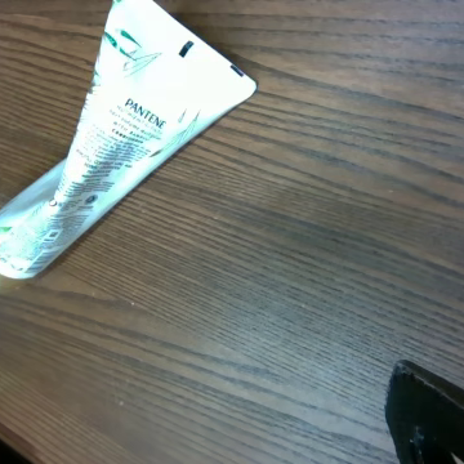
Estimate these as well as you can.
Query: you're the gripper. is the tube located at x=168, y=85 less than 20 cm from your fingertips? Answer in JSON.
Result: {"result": true}
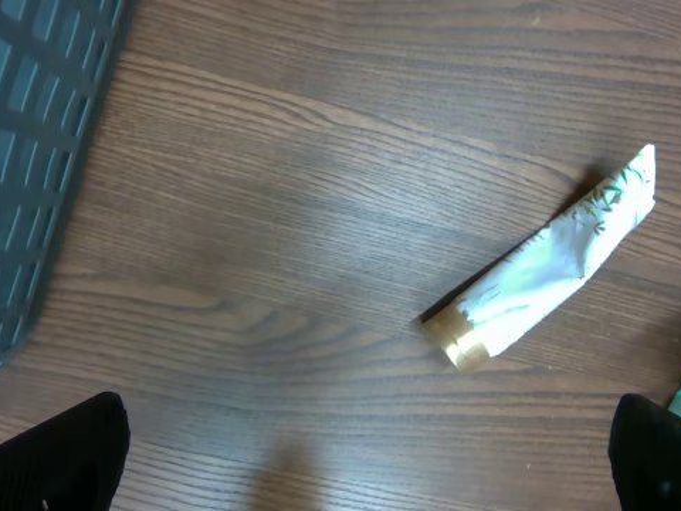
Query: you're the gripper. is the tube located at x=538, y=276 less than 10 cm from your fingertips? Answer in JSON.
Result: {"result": false}
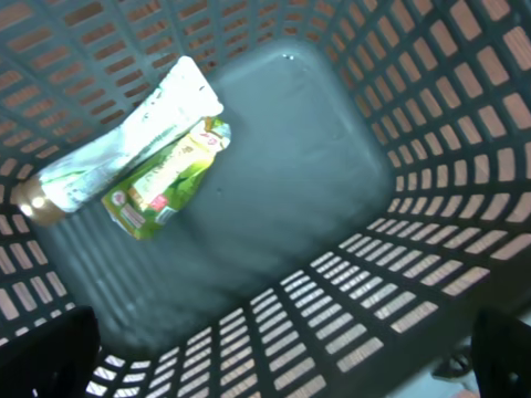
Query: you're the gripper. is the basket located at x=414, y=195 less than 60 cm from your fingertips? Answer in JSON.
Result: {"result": true}
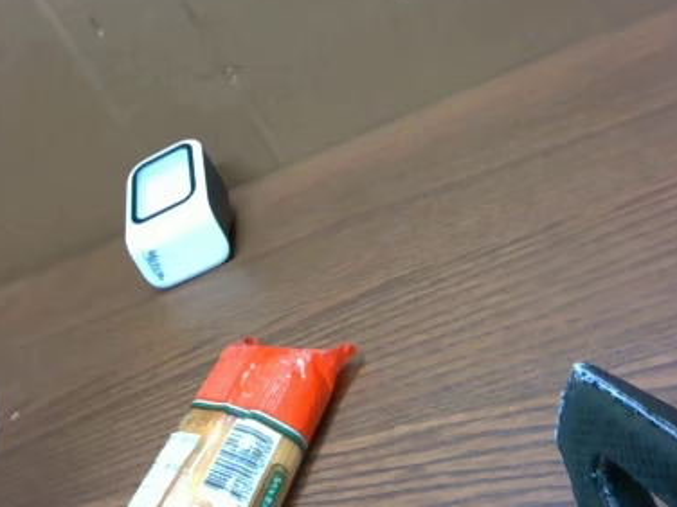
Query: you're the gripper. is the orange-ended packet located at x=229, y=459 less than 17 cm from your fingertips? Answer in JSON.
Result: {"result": false}
